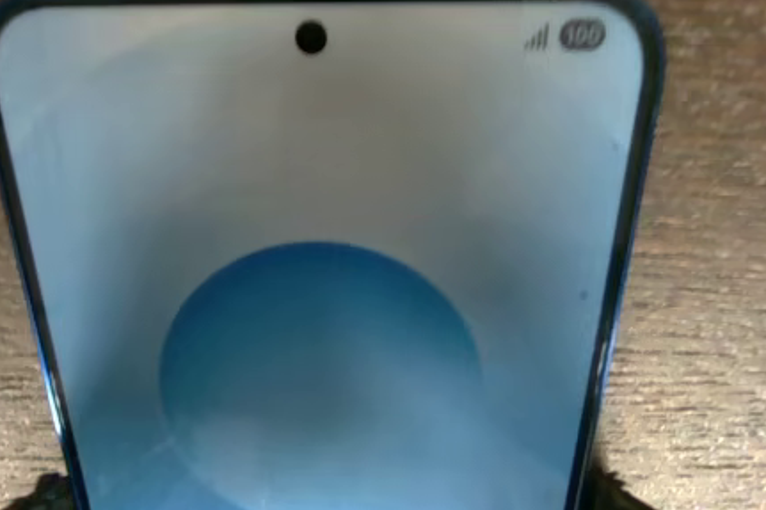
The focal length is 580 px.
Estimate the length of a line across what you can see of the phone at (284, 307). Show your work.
True span ≈ 8.1 cm
Edges: (31, 307), (617, 307)
Span in pixels = 617 − 31 = 586 px
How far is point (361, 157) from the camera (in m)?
0.070
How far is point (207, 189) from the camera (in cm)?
7.1
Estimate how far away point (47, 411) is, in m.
0.091
